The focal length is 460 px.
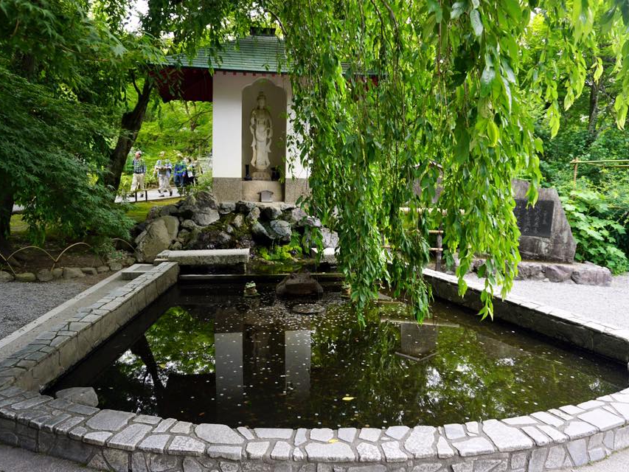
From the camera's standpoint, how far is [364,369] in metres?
4.21

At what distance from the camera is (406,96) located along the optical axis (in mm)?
3213

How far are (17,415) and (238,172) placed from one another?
999cm

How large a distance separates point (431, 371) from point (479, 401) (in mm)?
610

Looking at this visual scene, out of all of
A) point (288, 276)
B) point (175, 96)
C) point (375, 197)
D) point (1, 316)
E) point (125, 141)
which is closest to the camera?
point (375, 197)

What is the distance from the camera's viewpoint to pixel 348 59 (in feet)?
11.4

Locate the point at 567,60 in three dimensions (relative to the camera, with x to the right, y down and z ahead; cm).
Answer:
(148, -103, 271)

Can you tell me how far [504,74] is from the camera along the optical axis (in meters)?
1.77

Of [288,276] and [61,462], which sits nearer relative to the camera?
[61,462]

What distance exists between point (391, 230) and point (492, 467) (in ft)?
5.12

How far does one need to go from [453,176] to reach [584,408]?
1.77m

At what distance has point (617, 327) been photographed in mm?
4566

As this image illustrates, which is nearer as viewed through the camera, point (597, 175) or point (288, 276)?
point (288, 276)

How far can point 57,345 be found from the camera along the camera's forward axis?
12.6ft

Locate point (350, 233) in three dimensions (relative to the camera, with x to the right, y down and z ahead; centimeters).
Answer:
(25, -2, 323)

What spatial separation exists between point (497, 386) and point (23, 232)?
9729 mm

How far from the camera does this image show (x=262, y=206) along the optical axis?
10.9 meters

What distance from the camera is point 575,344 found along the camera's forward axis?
474 cm

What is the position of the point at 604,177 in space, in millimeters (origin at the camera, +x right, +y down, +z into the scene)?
(6692, -1354, 10677)

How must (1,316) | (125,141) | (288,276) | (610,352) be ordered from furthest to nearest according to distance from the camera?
(125,141) > (288,276) > (1,316) > (610,352)

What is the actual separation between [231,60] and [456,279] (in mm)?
8211

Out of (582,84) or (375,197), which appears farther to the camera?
(375,197)

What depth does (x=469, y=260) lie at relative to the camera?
96.1 inches
